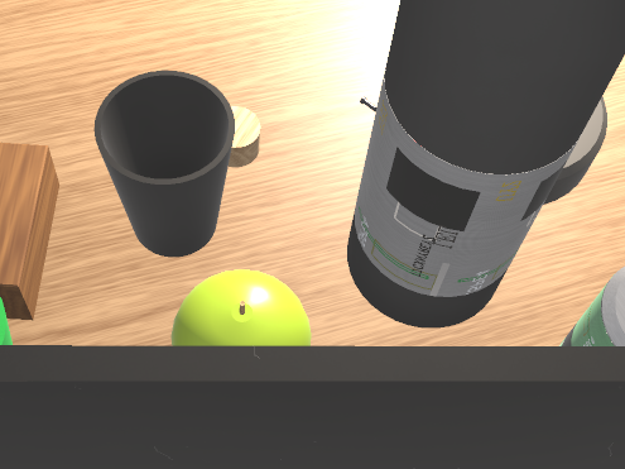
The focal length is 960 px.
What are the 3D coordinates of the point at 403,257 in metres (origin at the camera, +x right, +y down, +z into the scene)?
(0.044, 0.011, 0.462)

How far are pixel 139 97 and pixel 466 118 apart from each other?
19.2cm

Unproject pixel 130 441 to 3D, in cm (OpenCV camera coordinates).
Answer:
(-5.9, 6.7, 31.2)

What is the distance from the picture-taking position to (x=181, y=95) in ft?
1.59

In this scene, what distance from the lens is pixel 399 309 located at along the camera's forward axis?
1.663ft

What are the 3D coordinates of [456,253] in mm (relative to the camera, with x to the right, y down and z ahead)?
(67, 9, 444)

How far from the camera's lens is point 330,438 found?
1.033 feet

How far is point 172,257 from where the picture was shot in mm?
529

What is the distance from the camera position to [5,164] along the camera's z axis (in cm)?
50.2

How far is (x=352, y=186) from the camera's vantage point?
0.56m

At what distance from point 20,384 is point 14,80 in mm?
356

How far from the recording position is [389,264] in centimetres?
47.7

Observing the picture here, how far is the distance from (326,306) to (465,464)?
186 millimetres

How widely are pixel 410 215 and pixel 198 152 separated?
0.14m

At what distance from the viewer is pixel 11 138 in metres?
0.56

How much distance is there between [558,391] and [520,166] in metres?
0.12

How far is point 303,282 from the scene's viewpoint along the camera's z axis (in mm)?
527
